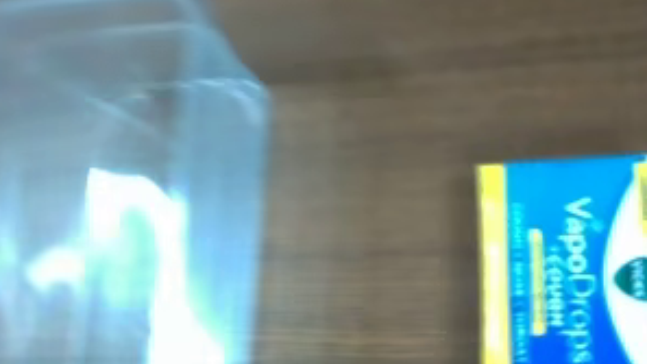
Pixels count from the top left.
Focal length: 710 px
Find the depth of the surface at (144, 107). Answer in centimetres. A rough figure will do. 44
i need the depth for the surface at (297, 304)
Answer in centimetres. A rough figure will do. 38
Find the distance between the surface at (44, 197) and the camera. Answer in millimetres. 450
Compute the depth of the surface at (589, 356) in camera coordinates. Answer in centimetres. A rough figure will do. 30
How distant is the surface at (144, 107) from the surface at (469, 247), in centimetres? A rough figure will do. 22
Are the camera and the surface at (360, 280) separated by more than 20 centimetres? Yes
